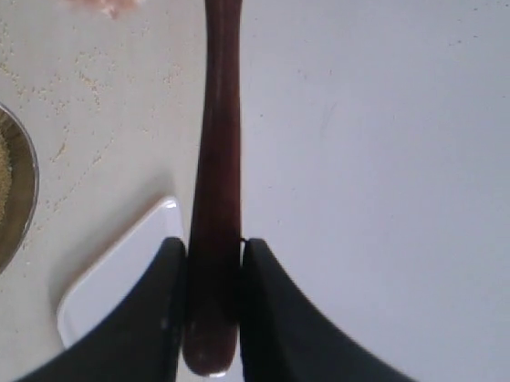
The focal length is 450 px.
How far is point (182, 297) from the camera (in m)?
0.097
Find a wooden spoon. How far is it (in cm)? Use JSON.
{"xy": [218, 126], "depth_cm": 11.1}
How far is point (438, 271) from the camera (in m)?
0.512
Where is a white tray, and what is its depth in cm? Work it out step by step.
Position in the image: (122, 271)
Edge pixels: (58, 331), (180, 209)
Span in pixels = √((180 - 58)² + (331 - 209)²) = 173 px
Real span ≈ 19.2 cm
Depth = focal length × real span / span in pixels = 450 × 19.2 / 173 = 49.9 cm
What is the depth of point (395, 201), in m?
0.513
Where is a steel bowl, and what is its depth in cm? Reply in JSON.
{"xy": [13, 226], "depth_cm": 29.2}
